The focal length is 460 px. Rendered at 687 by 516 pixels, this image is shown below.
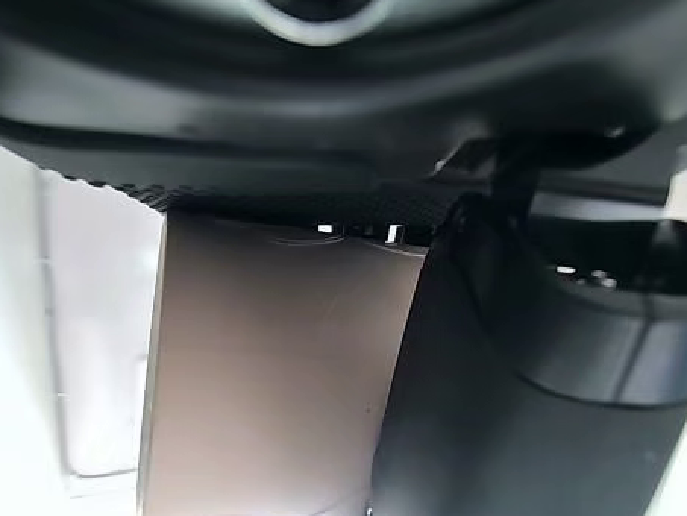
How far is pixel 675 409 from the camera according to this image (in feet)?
0.189

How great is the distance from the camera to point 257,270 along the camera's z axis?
0.314ft

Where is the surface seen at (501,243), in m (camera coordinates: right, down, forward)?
(0.020, -0.002, 0.058)

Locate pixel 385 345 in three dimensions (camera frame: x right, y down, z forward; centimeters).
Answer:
(0.9, 1.8, 9.2)

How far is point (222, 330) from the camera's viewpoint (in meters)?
0.091

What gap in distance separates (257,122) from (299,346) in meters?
0.050

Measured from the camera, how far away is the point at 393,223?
100 millimetres

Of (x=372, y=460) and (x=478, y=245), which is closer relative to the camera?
(x=478, y=245)

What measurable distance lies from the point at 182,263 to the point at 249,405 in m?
0.032

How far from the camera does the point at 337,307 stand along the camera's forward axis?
0.097 meters

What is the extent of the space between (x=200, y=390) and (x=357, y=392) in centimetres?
3.1

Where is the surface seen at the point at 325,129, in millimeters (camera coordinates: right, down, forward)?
(-2, -15, 58)

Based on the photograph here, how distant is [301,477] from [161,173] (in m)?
0.063

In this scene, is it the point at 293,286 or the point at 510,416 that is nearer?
the point at 510,416

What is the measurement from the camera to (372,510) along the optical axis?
0.285 ft

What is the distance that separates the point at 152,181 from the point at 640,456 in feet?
0.260

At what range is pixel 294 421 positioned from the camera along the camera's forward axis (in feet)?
0.297

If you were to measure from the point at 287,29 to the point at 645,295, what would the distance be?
1.93 inches

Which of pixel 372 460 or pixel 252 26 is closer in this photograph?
pixel 252 26

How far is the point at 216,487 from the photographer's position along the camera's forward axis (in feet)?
0.291

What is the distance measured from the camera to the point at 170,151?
0.063 metres
